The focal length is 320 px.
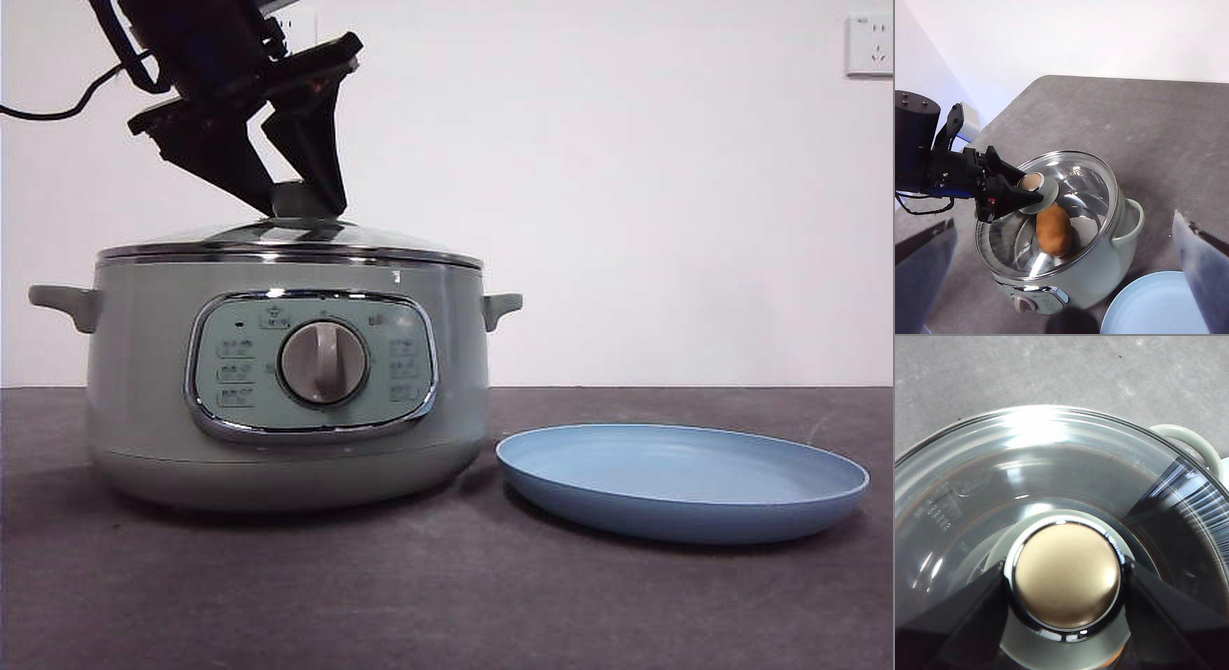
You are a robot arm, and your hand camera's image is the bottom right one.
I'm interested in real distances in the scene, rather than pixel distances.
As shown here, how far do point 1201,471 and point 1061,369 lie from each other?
0.280m

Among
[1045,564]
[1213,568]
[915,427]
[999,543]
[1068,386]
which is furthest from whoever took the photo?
[1068,386]

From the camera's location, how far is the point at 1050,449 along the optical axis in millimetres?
209

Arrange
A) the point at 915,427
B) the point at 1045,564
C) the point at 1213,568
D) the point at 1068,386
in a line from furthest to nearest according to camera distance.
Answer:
the point at 1068,386 → the point at 915,427 → the point at 1213,568 → the point at 1045,564

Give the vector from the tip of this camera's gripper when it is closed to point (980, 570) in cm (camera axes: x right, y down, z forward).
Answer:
(-5.1, 1.1, 6.7)

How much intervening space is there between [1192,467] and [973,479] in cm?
13.8

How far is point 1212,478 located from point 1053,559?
13.4cm

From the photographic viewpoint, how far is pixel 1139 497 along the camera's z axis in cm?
20.7

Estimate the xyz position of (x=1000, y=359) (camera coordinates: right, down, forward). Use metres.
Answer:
(-0.080, -0.186, 0.412)

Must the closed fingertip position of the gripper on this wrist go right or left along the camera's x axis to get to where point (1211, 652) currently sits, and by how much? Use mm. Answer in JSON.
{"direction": "right", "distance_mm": 30}

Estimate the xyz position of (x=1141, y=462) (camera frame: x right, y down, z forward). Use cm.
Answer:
(5.2, -2.6, 20.5)

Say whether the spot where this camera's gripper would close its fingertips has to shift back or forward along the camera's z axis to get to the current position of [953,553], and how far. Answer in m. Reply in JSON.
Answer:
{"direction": "forward", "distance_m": 0.072}

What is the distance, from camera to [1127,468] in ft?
0.679

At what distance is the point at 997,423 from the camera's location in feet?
0.664

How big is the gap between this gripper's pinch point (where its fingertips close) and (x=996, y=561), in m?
0.032

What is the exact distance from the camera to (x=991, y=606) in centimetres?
10.7

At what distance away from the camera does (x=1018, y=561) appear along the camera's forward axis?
4.30 inches

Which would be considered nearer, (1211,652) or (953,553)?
(1211,652)

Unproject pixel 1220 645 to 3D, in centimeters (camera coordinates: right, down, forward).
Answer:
(3.3, 2.9, 6.5)

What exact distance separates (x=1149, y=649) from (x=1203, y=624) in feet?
0.104

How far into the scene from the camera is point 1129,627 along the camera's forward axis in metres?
0.125

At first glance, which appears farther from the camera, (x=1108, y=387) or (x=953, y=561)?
(x=1108, y=387)

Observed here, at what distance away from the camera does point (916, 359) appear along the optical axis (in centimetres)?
40.3

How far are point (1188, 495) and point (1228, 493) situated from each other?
2.3cm

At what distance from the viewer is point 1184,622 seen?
8.1 cm
